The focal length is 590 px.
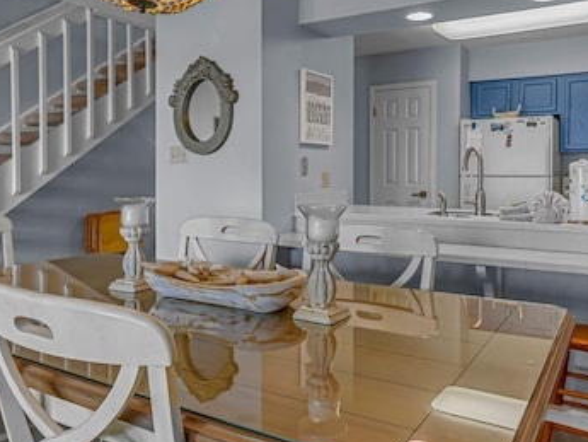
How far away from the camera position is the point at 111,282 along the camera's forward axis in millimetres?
1972

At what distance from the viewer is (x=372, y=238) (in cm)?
213

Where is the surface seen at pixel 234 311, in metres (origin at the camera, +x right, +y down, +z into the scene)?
(-0.16, 0.24, 1.57)

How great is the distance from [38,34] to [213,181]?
1.86m

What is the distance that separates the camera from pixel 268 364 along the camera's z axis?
1.16 meters

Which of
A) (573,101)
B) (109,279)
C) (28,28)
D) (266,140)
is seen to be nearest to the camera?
(109,279)

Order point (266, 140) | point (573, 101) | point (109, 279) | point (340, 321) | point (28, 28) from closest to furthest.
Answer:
point (340, 321), point (109, 279), point (266, 140), point (28, 28), point (573, 101)

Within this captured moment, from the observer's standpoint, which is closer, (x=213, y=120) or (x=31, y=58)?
(x=213, y=120)

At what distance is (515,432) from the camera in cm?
86

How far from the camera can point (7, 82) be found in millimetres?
4744

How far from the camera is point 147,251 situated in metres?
5.82

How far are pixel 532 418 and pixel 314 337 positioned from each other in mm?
530

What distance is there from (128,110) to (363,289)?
144 inches

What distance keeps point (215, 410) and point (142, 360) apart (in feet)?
0.62

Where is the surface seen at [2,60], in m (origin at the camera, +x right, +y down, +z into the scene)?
(-1.99, -1.09, 3.96)

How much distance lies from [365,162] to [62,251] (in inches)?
120

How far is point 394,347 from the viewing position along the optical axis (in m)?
1.28

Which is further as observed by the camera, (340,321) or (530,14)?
(530,14)

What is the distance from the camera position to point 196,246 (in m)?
2.68

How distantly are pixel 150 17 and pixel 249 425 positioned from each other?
4.59 metres

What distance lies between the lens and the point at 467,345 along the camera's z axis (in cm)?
129

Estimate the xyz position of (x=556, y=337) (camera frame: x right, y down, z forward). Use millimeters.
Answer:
(595, 263, 1349)

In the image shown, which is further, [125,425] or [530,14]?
[530,14]
